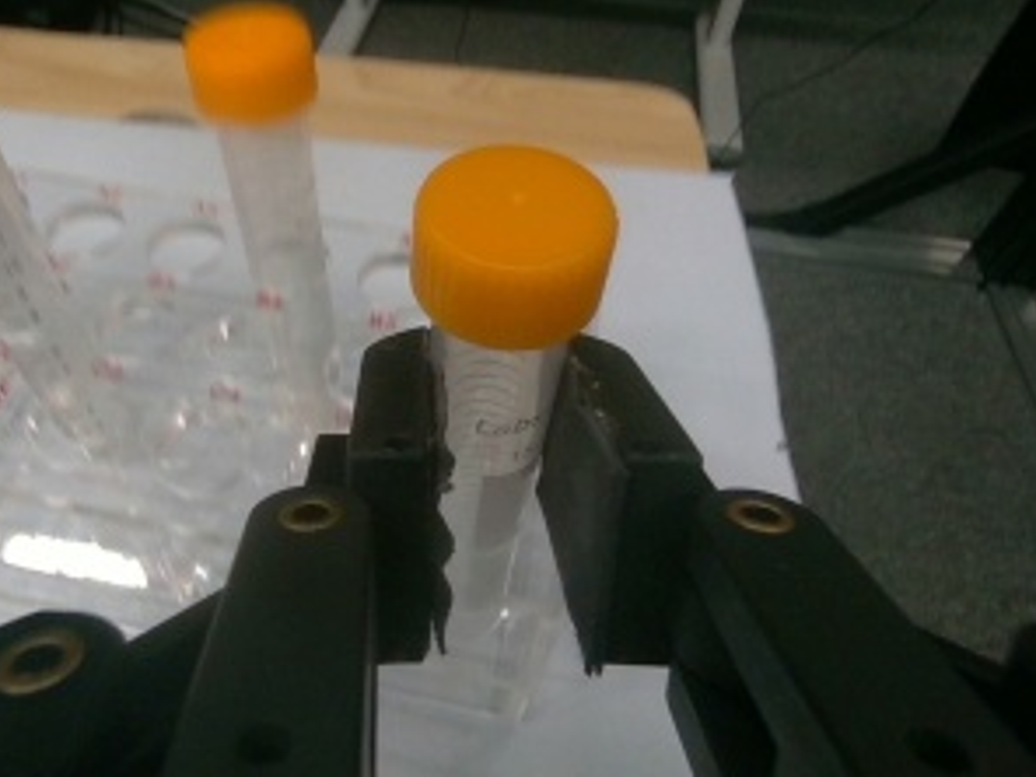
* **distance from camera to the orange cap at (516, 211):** 6.3 cm
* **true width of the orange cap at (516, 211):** 1.6 cm
